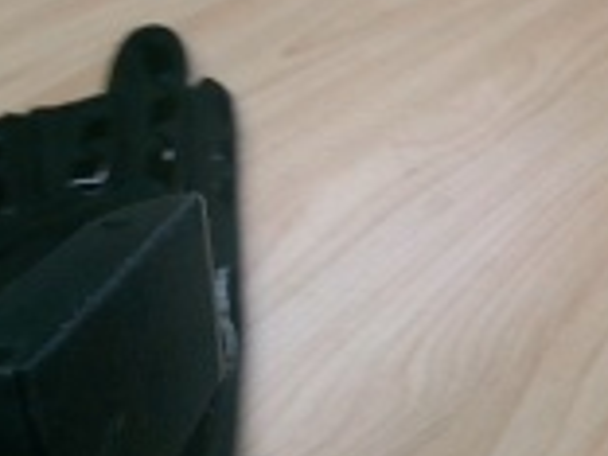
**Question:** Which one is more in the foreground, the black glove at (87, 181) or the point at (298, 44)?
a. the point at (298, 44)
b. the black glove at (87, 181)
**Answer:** b

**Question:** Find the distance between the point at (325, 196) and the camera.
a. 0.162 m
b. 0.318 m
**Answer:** b

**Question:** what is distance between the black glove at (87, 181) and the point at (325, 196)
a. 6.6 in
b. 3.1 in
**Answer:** b

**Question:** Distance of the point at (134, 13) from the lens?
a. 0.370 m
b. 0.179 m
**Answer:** a

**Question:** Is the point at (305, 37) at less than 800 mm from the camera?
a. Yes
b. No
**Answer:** a

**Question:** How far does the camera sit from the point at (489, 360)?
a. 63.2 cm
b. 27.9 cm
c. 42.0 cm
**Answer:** b

